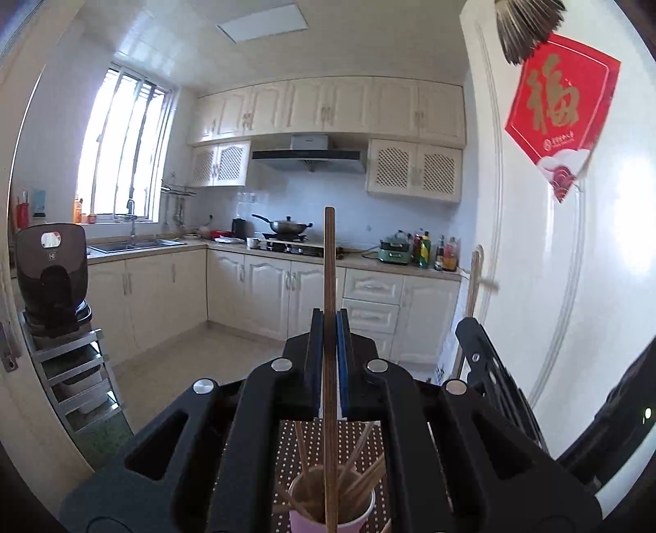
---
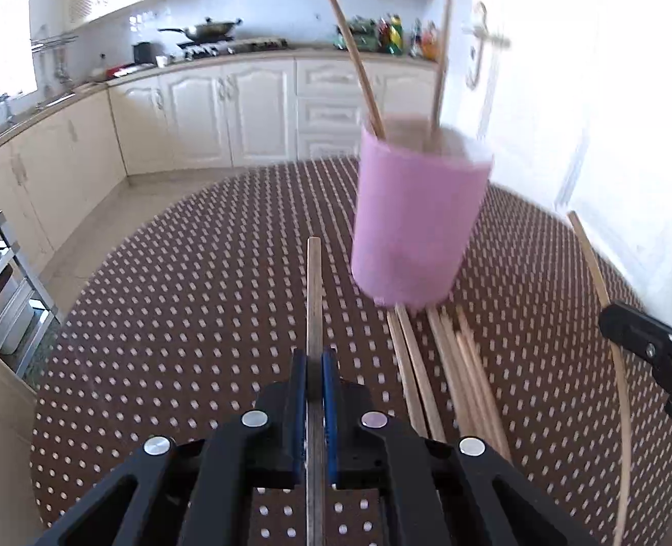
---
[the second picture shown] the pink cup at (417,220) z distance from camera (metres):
0.17
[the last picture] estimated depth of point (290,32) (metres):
1.62
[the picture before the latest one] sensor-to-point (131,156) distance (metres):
1.57
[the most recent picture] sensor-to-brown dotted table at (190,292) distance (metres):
0.21
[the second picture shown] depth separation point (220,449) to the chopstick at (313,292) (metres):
0.09
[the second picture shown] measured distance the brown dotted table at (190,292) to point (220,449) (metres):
0.17
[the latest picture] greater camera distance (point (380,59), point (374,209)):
point (380,59)
